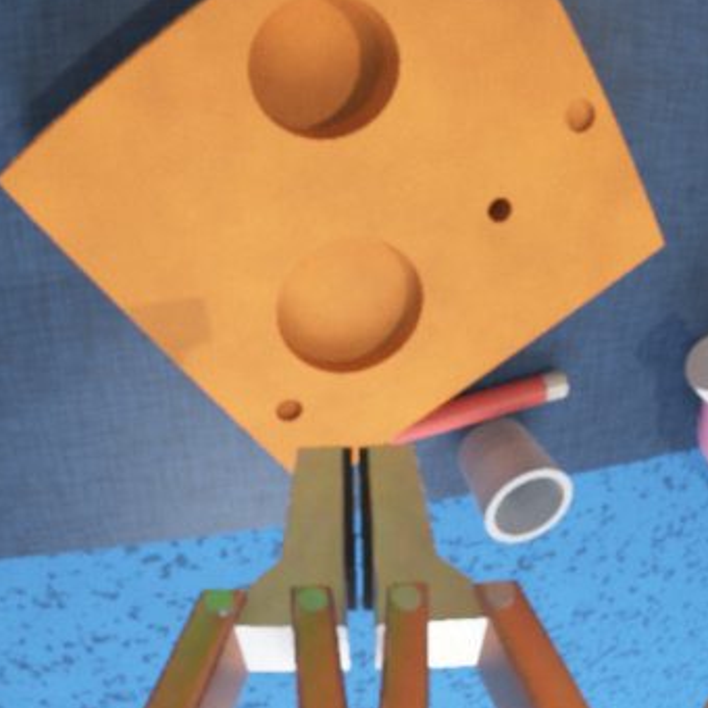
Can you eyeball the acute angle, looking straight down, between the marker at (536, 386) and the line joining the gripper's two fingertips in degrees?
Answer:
7
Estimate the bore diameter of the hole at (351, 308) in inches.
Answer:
1.9
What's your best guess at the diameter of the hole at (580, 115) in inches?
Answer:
0.5
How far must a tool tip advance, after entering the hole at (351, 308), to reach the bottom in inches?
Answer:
0.3
